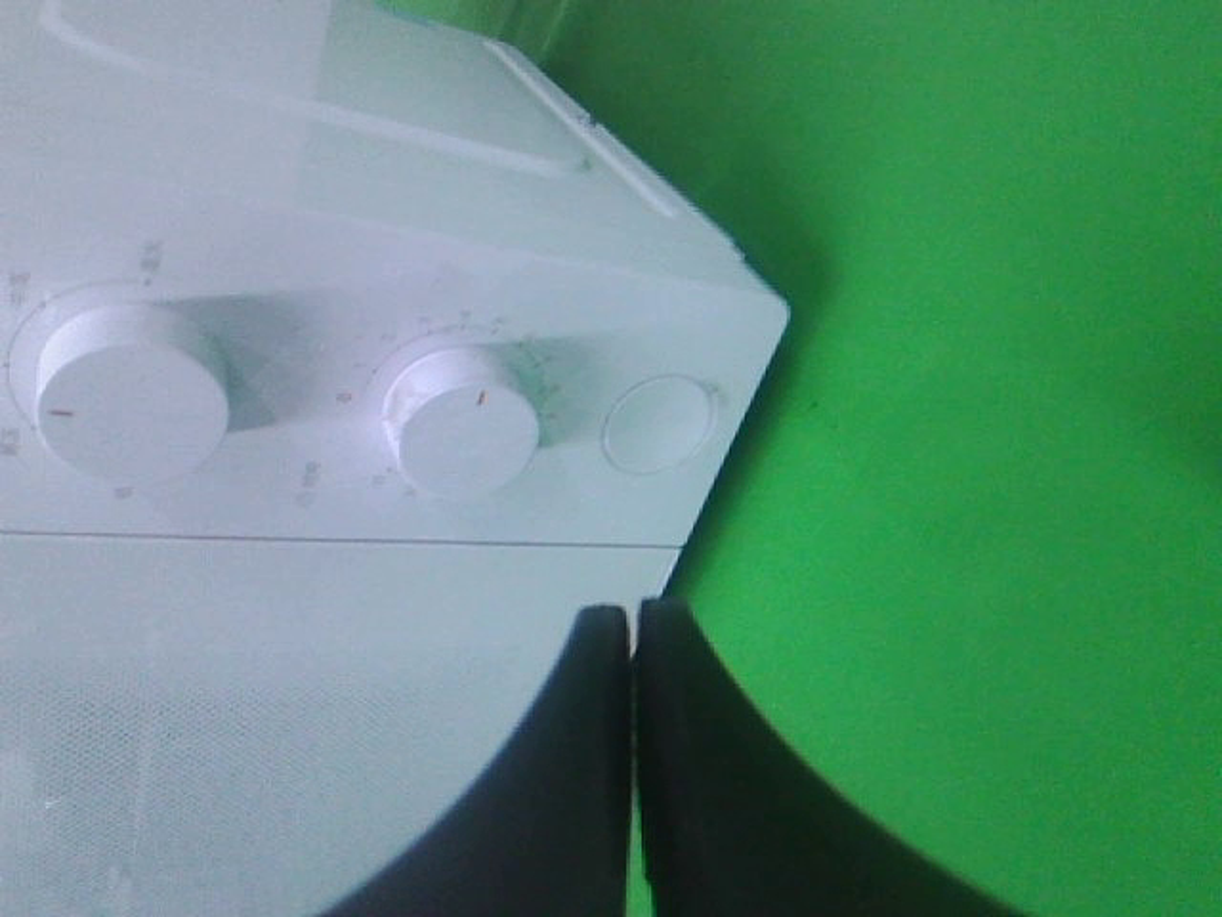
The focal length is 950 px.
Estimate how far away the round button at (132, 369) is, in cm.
21.1
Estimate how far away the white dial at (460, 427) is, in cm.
24.4
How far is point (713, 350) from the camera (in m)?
0.27
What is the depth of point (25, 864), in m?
0.28
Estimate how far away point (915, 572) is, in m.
0.24
